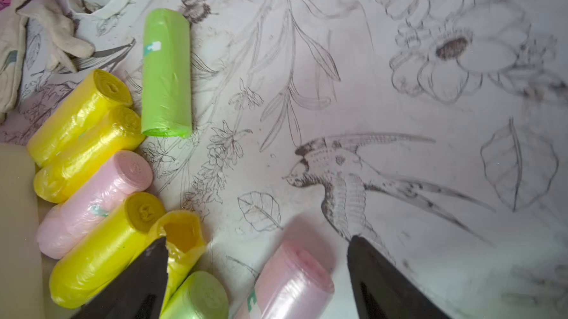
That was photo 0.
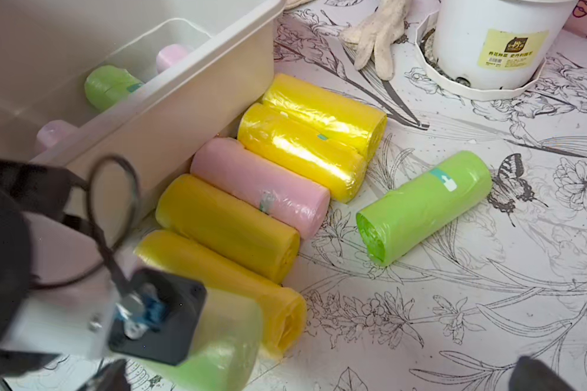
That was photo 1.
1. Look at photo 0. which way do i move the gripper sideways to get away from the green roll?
right
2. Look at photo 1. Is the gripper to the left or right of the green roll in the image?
left
